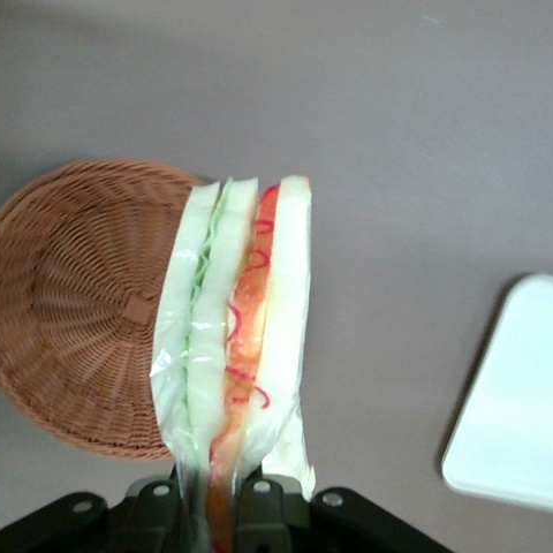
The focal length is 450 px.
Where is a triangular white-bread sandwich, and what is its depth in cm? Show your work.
Position in the image: (230, 322)
Opposite edges: (152, 365), (301, 364)
Size in the image = sqrt((301 - 152)**2 + (365 - 364)**2) = 149 px
True size ~ 4.3 cm
Distance = focal length * true size / size in the image = 450 * 4.3 / 149 = 13.0 cm
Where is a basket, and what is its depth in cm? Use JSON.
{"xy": [72, 256], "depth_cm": 43.6}
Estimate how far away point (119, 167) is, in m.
0.38
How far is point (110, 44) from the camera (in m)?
0.40
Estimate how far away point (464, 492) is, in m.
0.53
